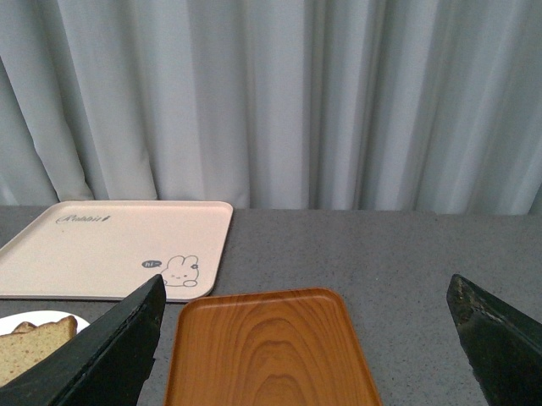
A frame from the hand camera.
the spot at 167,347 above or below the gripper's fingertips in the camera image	Below
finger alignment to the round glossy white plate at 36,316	Left: 11.8 inches / down: 10.1 inches
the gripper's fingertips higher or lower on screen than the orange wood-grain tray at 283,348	Higher
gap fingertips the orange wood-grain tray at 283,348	13.1 inches
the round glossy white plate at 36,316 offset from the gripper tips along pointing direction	8.4 inches
